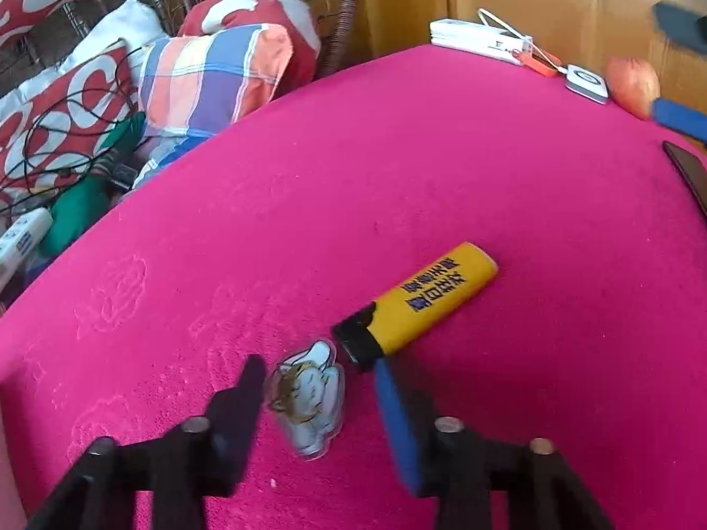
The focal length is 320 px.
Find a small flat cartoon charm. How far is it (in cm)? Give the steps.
Location: (308, 399)
Endpoints: (277, 421), (345, 383)
Span in pixels = √((345 − 277)² + (421 − 383)²) = 78 px
Actual span ≈ 2.7 cm
Depth = focal length × actual span / span in pixels = 320 × 2.7 / 78 = 11.1 cm
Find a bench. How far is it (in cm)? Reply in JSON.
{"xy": [508, 165], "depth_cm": 18.5}
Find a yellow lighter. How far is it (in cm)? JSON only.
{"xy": [424, 299], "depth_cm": 12.6}
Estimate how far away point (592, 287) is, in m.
0.12
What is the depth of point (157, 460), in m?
0.06
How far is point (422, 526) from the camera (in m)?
0.09
